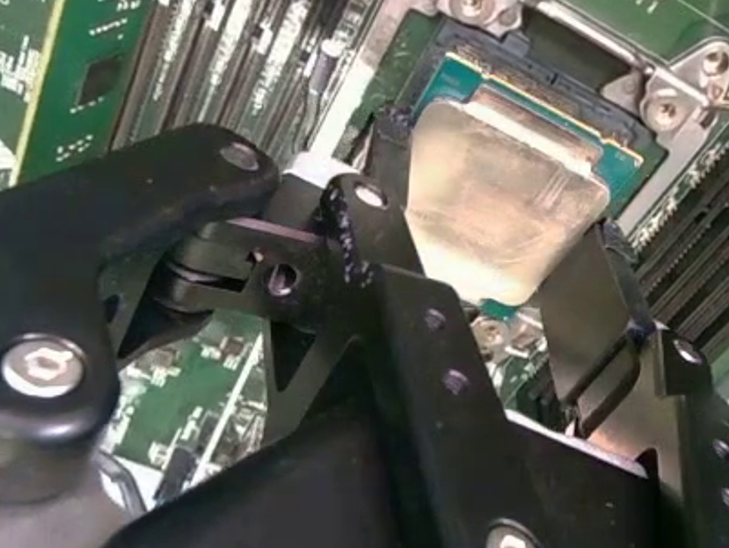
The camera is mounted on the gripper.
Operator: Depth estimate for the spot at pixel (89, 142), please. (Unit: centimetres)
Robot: 15.3 centimetres
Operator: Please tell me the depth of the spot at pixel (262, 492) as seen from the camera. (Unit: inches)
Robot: 2.6 inches
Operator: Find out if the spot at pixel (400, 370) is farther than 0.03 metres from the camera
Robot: yes
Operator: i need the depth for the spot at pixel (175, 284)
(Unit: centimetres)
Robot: 10.1 centimetres
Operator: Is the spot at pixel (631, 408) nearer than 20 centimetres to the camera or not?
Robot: yes
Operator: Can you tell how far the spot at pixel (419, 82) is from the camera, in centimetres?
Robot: 14.7 centimetres
